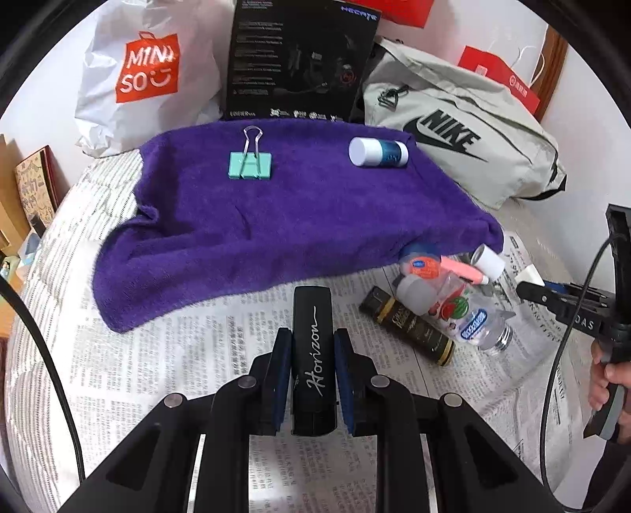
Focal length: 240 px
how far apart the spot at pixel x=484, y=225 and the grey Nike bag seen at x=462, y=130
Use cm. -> About 18.4 cm
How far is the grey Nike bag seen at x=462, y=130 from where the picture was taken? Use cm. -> About 26.9 cm
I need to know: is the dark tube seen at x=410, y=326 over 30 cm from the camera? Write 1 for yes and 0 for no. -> 0
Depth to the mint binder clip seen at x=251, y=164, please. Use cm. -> About 21.9 cm
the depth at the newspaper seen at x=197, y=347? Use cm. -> About 13.2 cm
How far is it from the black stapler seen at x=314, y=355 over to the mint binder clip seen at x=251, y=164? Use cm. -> About 19.3 cm
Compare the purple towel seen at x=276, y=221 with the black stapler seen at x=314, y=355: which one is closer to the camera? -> The black stapler
